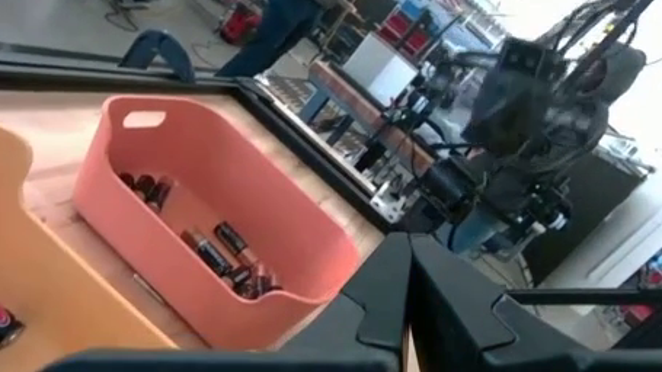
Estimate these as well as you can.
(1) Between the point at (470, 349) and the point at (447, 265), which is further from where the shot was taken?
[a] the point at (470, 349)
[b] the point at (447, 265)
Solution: [b] the point at (447, 265)
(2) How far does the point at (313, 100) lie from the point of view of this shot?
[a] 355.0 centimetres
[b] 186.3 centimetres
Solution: [b] 186.3 centimetres
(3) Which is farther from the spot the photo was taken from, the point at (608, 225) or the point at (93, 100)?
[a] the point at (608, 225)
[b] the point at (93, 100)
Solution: [a] the point at (608, 225)
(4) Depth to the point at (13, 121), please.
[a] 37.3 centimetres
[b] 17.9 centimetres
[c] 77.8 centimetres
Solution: [a] 37.3 centimetres
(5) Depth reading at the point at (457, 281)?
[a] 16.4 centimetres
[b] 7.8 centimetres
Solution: [b] 7.8 centimetres
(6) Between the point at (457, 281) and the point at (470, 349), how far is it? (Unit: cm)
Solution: 1.8 centimetres.
